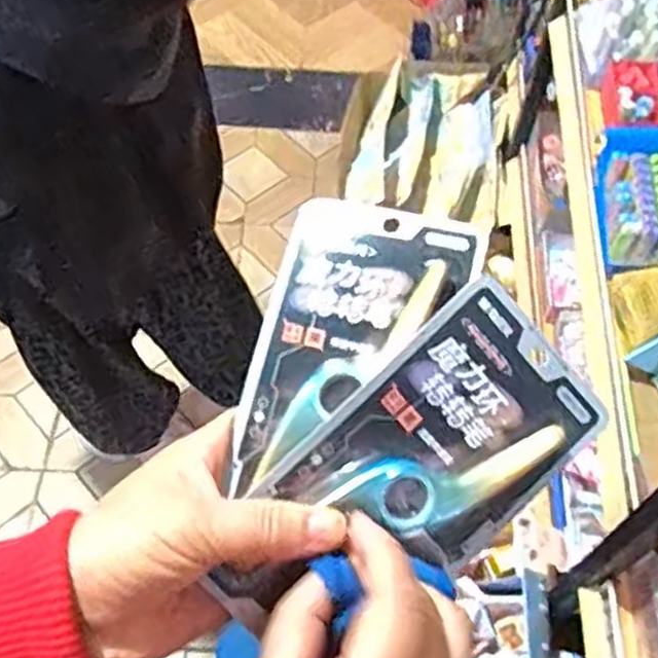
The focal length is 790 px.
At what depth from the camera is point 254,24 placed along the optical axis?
79.24 inches

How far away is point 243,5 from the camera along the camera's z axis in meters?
2.008

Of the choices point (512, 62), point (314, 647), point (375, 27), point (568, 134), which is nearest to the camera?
point (314, 647)

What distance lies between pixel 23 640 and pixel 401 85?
151.5 centimetres

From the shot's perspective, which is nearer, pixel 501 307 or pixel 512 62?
pixel 501 307

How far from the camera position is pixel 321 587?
0.990 feet

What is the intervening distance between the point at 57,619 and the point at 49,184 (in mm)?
565

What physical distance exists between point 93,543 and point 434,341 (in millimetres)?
155

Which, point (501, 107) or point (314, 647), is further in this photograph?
point (501, 107)

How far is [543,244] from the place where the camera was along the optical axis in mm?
1339

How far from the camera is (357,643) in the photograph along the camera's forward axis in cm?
26.2

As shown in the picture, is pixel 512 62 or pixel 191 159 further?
pixel 512 62

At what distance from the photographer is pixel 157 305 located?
104.0cm

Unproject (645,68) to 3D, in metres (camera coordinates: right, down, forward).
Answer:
(0.440, -0.362, 1.084)

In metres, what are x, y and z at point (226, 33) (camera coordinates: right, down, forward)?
(-0.252, -0.735, 1.996)

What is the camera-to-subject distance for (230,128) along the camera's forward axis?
179.2 cm

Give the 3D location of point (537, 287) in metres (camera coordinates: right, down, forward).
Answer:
(0.357, -0.071, 1.338)

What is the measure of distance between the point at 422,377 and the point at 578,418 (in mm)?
73

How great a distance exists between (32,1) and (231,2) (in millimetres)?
1465

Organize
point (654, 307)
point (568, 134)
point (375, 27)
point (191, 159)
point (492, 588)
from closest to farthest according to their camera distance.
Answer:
point (654, 307)
point (191, 159)
point (492, 588)
point (568, 134)
point (375, 27)

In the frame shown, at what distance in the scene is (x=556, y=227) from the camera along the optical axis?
1.313 m

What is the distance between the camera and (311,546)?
30.5 cm

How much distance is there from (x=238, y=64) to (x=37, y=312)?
127.8cm
